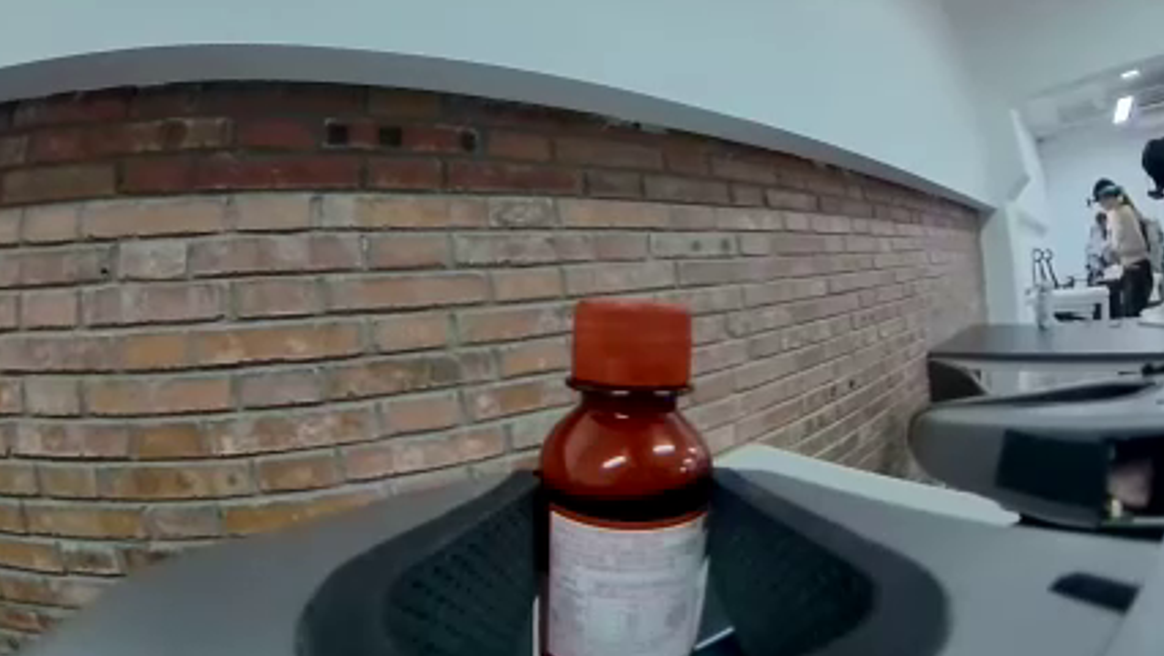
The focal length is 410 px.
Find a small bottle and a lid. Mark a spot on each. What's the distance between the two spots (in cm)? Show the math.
Small bottle: at (624, 468), depth: about 8.5 cm
Lid: at (624, 340), depth: about 9.2 cm
Gap in the image plane: about 2.8 cm
Depth gap = 9.2 - 8.5 = 0.7 cm
Distance = sqrt(gap in the image plane^2 + depth gap^2) = sqrt(2.8^2 + 0.7^2) = 2.9 cm
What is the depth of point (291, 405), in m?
0.459
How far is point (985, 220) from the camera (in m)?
2.181
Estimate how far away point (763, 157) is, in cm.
100.2
